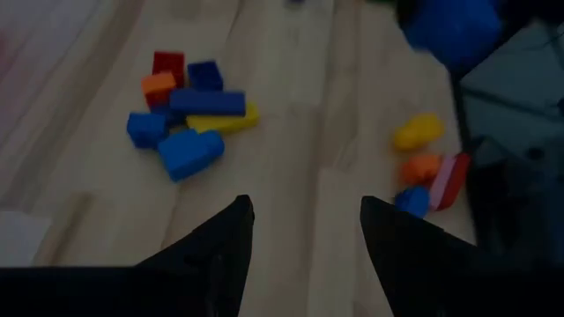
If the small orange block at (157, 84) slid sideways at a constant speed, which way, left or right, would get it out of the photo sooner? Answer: Left.
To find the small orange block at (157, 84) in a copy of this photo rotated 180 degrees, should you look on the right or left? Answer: Right.
